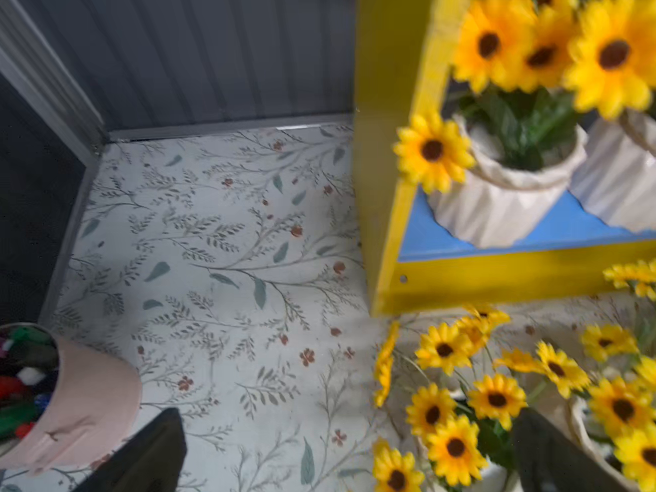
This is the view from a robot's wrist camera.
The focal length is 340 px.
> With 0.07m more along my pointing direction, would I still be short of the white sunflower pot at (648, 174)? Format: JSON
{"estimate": true}
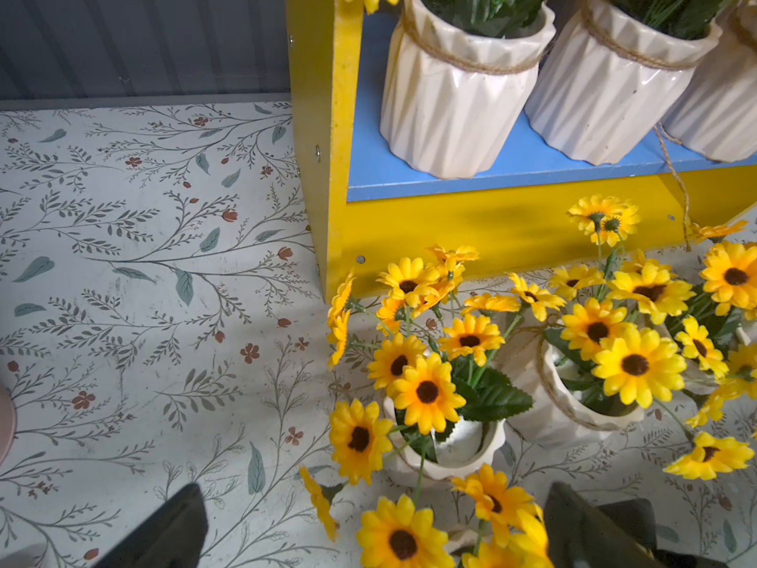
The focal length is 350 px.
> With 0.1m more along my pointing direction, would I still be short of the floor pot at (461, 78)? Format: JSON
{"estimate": true}
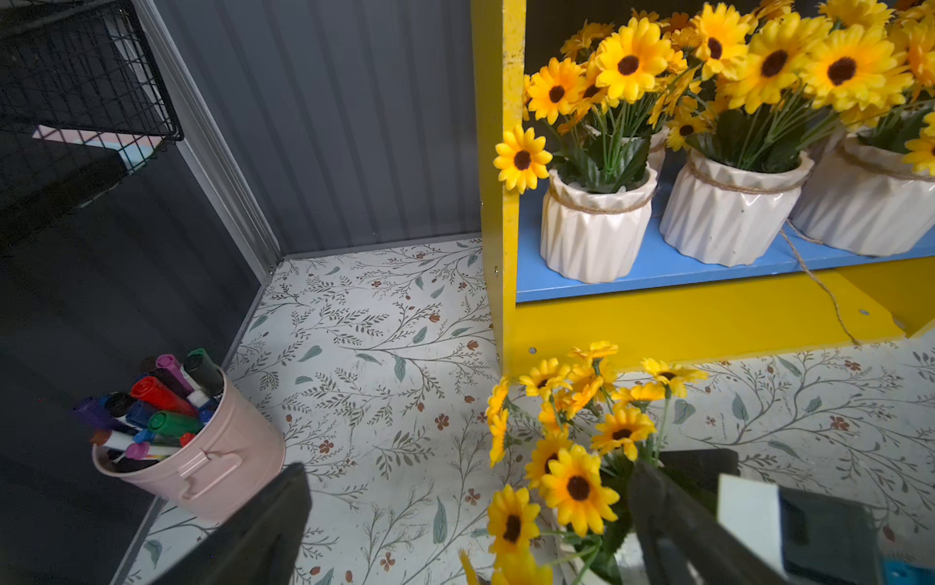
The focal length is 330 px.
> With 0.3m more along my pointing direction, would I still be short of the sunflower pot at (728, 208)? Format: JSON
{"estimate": false}
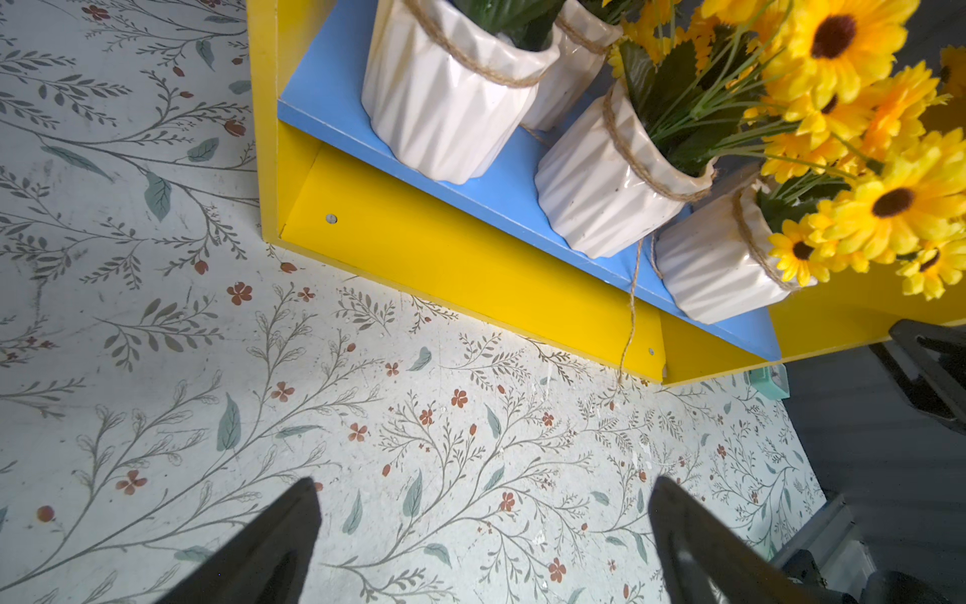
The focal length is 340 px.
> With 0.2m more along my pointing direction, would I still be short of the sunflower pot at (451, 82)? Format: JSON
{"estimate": false}
